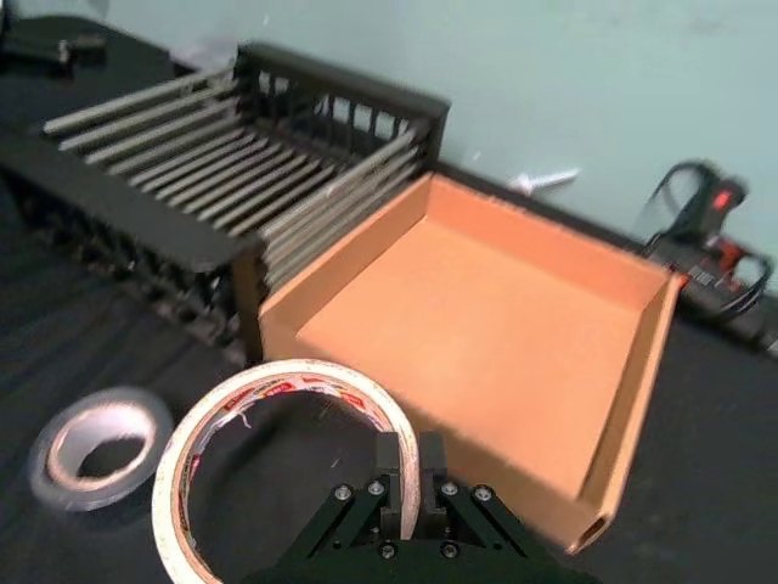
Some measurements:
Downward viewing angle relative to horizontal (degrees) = 42°
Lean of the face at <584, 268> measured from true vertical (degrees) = 2°
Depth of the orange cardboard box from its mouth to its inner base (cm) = 3.8 cm
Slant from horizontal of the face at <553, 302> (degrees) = 1°
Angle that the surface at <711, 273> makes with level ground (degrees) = 31°
